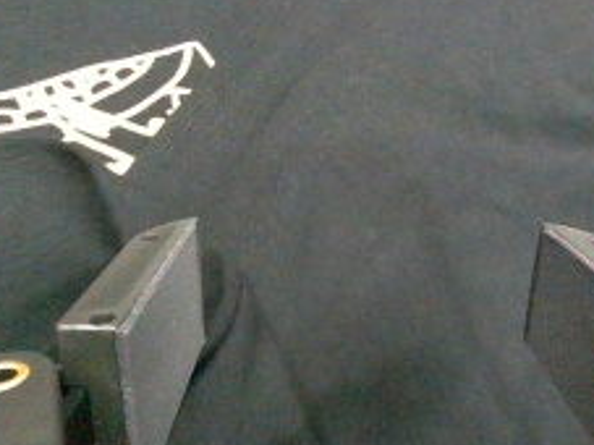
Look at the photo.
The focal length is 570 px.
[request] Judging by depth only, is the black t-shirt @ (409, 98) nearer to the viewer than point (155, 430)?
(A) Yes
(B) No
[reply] (B) No
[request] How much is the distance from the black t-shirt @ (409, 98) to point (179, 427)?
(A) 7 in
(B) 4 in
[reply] (B) 4 in
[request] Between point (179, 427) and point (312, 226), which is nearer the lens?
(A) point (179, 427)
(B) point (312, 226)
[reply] (A) point (179, 427)
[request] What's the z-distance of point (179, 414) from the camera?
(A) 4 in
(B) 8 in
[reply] (A) 4 in
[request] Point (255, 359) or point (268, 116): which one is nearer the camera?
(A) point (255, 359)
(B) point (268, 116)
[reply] (A) point (255, 359)
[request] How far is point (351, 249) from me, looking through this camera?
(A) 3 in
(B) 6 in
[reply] (B) 6 in
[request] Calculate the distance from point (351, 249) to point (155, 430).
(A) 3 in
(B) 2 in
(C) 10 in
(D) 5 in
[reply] (A) 3 in
